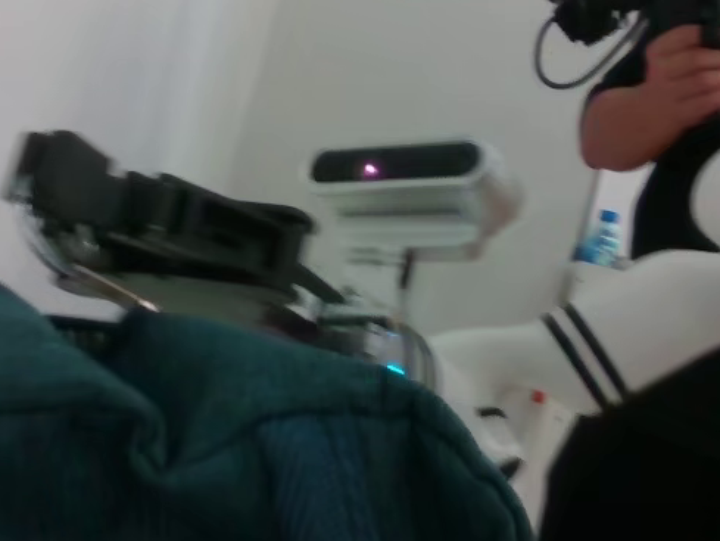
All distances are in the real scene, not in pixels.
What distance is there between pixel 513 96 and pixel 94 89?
2.944 feet

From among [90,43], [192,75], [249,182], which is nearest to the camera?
[90,43]

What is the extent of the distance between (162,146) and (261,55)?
1.447 feet

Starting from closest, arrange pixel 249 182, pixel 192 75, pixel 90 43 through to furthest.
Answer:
1. pixel 90 43
2. pixel 192 75
3. pixel 249 182

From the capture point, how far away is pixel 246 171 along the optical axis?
157.0cm

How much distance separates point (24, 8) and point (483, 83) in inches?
40.03

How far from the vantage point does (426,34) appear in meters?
1.62

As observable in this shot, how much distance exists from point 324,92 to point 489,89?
0.969 ft

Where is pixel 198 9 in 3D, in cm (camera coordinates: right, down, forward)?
(-21.2, -34.2, 115.9)

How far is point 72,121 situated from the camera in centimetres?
89.2

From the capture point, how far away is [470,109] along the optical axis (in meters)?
1.61

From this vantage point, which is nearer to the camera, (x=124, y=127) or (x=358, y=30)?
(x=124, y=127)

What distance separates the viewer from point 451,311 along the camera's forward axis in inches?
62.06

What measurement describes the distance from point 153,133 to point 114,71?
176mm

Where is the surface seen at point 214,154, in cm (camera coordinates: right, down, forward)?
(-23.6, -18.9, 143.5)

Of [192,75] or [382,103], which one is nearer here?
[192,75]

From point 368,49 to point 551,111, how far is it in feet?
1.13

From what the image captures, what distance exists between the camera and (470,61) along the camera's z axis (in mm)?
1619

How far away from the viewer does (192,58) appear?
1193 mm

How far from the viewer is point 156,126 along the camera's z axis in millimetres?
1132

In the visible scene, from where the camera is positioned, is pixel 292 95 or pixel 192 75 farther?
pixel 292 95

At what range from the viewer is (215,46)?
128.1cm

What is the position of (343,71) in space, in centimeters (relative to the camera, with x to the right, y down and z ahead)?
(-2.9, -35.6, 159.7)
